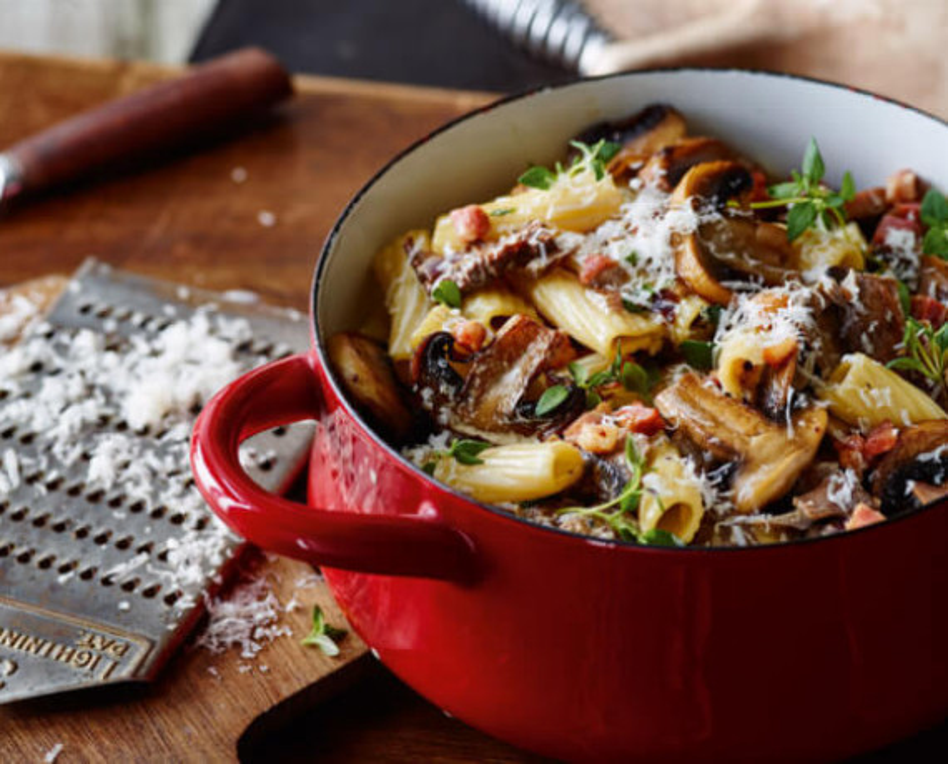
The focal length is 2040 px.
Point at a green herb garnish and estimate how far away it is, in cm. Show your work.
Position in the image: (626, 506)
Opposite edges: (626, 438), (639, 543)
Apparent size = √((639 − 626)² + (543 − 438)²) = 106 px
True size ≈ 2.3 cm
Distance = focal length × true size ÷ apparent size = 2040 × 2.3 ÷ 106 = 44.3 cm
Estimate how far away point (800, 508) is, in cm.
44.3
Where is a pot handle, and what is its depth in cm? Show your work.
Position in the image: (301, 520)
Opposite edges: (205, 410), (468, 580)
Apparent size = √((468 − 205)² + (580 − 410)²) = 313 px
True size ≈ 6.7 cm
Distance = focal length × true size ÷ apparent size = 2040 × 6.7 ÷ 313 = 43.7 cm
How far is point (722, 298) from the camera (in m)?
0.485
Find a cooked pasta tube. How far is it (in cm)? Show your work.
Position in the image: (543, 207)
Opposite edges: (433, 235), (621, 192)
Apparent size = √((621 − 433)² + (235 − 192)²) = 193 px
True size ≈ 4.8 cm
Distance = focal length × true size ÷ apparent size = 2040 × 4.8 ÷ 193 = 50.7 cm
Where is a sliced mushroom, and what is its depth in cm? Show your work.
Position in the image: (744, 438)
Opposite edges: (659, 393), (802, 470)
Apparent size = √((802 − 659)² + (470 − 393)²) = 162 px
True size ≈ 3.6 cm
Distance = focal length × true size ÷ apparent size = 2040 × 3.6 ÷ 162 = 45.3 cm
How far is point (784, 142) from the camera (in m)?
0.557
